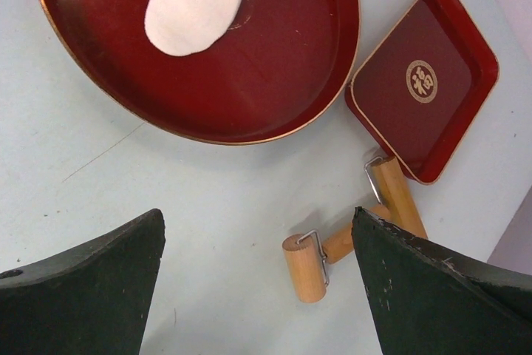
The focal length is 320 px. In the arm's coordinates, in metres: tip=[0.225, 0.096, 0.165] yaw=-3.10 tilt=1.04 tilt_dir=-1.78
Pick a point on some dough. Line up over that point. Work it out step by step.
Dough: at (188, 24)
Spot straight below the gripper: (194, 213)
Gap right in the image ≈ -0.013 m
Gap up in the image ≈ 0.172 m
Image right, in the arm's axes = (cos(yaw), sin(yaw)) = (cos(-3.10), sin(-3.10)) = (-0.999, -0.042)
Image up, in the arm's axes = (-sin(yaw), cos(yaw)) = (0.042, -0.999)
Move = gap right × image right + gap up × image up = -0.013 × (-0.999, -0.042) + 0.172 × (0.042, -0.999) = (0.020, -0.171) m
Goal = tip + move = (0.225, 0.096) + (0.020, -0.171) = (0.245, -0.075) m
Distance to move = √(0.020² + (-0.171)²) = 0.172 m
Already lined up (within 0.02 m)? 0.172 ≥ 0.02, so no
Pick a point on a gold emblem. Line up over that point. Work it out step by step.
Gold emblem: at (420, 73)
Spot straight below the gripper: (194, 213)
Gap right in the image ≈ 0.280 m
Gap up in the image ≈ 0.177 m
Image right, in the arm's axes = (cos(yaw), sin(yaw)) = (cos(-3.10), sin(-3.10)) = (-0.999, -0.042)
Image up, in the arm's axes = (-sin(yaw), cos(yaw)) = (0.042, -0.999)
Move = gap right × image right + gap up × image up = 0.280 × (-0.999, -0.042) + 0.177 × (0.042, -0.999) = (-0.272, -0.189) m
Goal = tip + move = (0.225, 0.096) + (-0.272, -0.189) = (-0.047, -0.093) m
Distance to move = √((-0.272)² + (-0.189)²) = 0.331 m
Already lined up (within 0.02 m)? 0.331 ≥ 0.02, so no
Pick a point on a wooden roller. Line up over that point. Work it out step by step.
Wooden roller: at (303, 259)
Spot straight below the gripper: (194, 213)
Gap right in the image ≈ 0.090 m
Gap up in the image ≈ -0.040 m
Image right, in the arm's axes = (cos(yaw), sin(yaw)) = (cos(-3.10), sin(-3.10)) = (-0.999, -0.042)
Image up, in the arm's axes = (-sin(yaw), cos(yaw)) = (0.042, -0.999)
Move = gap right × image right + gap up × image up = 0.090 × (-0.999, -0.042) + (-0.040) × (0.042, -0.999) = (-0.092, 0.036) m
Goal = tip + move = (0.225, 0.096) + (-0.092, 0.036) = (0.133, 0.132) m
Distance to move = √((-0.092)² + 0.036²) = 0.099 m
Already lined up (within 0.02 m)? 0.099 ≥ 0.02, so no
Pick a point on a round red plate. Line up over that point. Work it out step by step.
Round red plate: at (237, 94)
Spot straight below the gripper: (194, 213)
Gap right in the image ≈ 0.038 m
Gap up in the image ≈ 0.115 m
Image right, in the arm's axes = (cos(yaw), sin(yaw)) = (cos(-3.10), sin(-3.10)) = (-0.999, -0.042)
Image up, in the arm's axes = (-sin(yaw), cos(yaw)) = (0.042, -0.999)
Move = gap right × image right + gap up × image up = 0.038 × (-0.999, -0.042) + 0.115 × (0.042, -0.999) = (-0.033, -0.116) m
Goal = tip + move = (0.225, 0.096) + (-0.033, -0.116) = (0.192, -0.020) m
Distance to move = √((-0.033)² + (-0.116)²) = 0.121 m
Already lined up (within 0.02 m)? 0.121 ≥ 0.02, so no
